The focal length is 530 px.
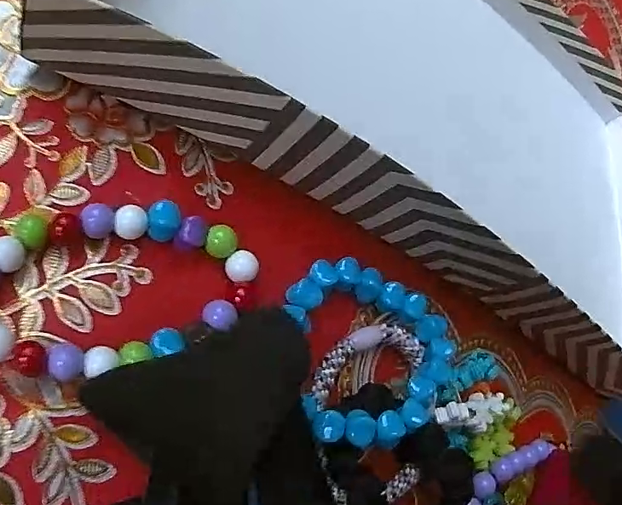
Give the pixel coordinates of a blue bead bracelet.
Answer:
(377, 361)

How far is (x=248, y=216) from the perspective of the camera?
6.46 inches

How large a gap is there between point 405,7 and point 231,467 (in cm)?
23.9

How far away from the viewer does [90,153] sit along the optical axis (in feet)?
0.473

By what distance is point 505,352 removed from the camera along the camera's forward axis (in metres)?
0.209

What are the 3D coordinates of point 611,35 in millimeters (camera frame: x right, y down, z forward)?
(305, -223, 429)

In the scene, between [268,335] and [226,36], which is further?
[226,36]

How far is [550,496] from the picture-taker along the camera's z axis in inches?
6.61

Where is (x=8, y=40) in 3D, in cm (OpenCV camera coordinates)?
(-9.3, -7.4, 14.2)

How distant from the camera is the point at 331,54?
0.679 feet

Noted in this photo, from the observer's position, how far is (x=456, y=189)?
8.69 inches

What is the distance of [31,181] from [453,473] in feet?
0.513

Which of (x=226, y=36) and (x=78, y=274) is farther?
(x=226, y=36)

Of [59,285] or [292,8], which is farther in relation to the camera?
[292,8]

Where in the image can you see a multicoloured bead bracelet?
(113, 284)

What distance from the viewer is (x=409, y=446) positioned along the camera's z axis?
0.514 feet

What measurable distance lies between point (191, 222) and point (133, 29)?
5.7 centimetres

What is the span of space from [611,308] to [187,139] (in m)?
0.252

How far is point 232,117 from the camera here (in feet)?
0.475
